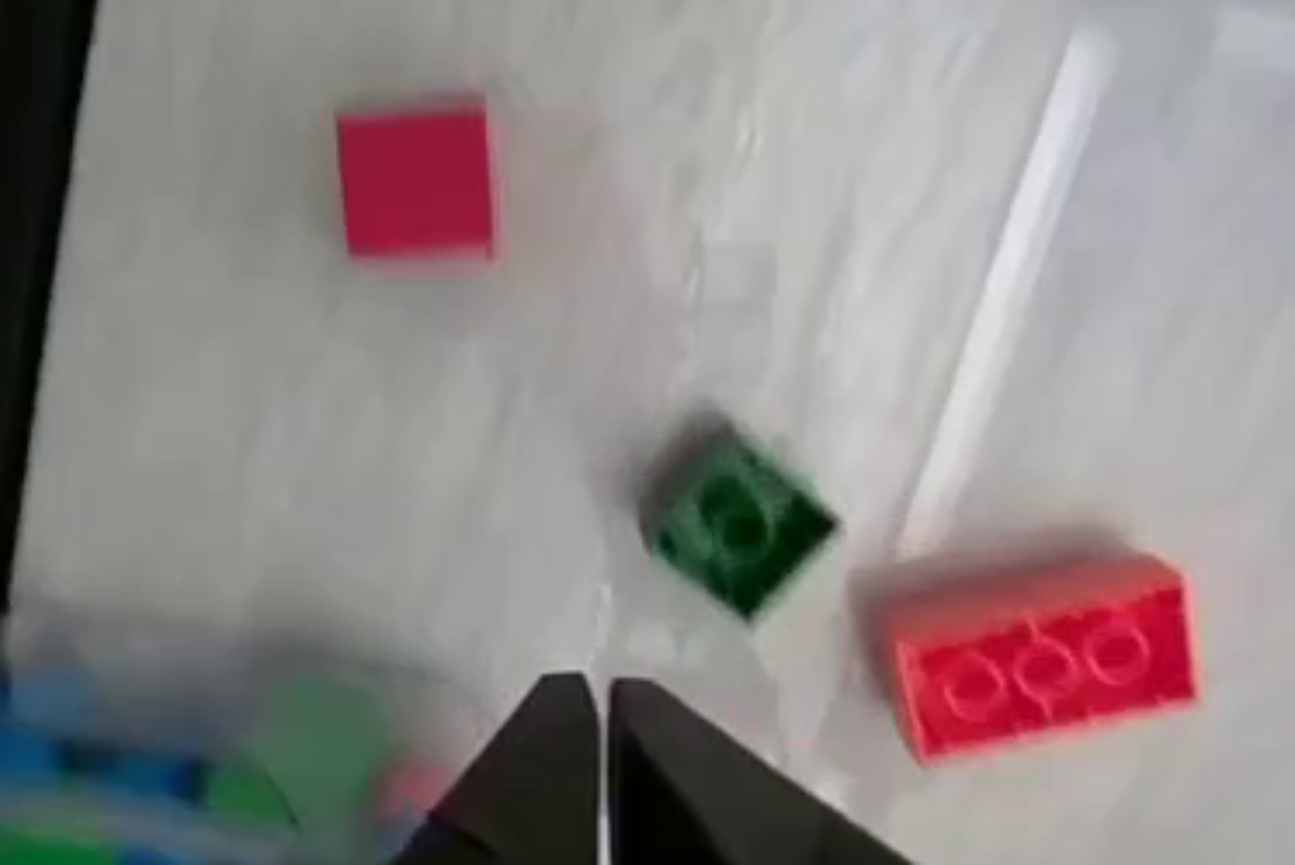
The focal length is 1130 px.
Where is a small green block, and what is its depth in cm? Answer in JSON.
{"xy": [730, 522], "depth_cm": 25.4}
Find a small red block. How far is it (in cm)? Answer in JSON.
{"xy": [421, 178], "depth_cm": 23.0}
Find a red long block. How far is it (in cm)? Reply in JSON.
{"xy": [1039, 651], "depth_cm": 25.4}
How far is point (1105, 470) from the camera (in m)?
0.261
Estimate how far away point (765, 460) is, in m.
0.246
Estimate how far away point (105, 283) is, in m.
0.261
